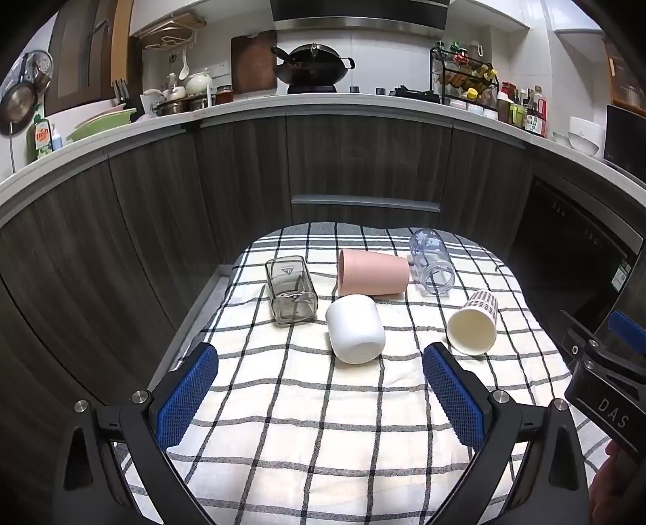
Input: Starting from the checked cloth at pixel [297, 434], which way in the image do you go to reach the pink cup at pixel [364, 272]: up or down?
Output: up
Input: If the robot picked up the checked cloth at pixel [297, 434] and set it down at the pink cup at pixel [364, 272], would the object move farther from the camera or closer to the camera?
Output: farther
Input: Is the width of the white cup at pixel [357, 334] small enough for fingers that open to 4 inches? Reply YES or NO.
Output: YES
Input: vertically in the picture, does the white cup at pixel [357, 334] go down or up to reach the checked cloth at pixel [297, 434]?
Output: down
